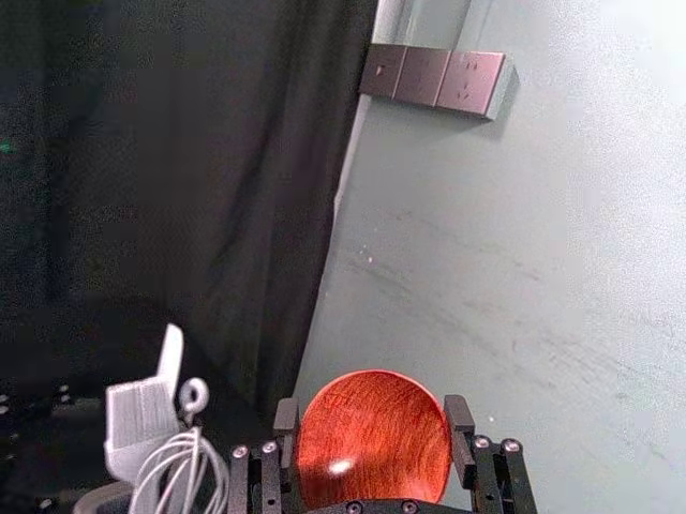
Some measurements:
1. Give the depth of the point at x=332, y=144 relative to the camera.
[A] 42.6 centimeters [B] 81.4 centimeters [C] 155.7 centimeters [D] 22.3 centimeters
B
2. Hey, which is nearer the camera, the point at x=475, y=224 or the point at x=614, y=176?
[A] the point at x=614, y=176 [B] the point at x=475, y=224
A
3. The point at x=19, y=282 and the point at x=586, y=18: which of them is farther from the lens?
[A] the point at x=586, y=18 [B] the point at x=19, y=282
B
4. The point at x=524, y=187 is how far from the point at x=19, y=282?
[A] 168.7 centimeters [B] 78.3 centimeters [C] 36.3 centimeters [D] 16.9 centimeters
B
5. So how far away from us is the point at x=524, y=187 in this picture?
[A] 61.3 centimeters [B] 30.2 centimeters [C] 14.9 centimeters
A
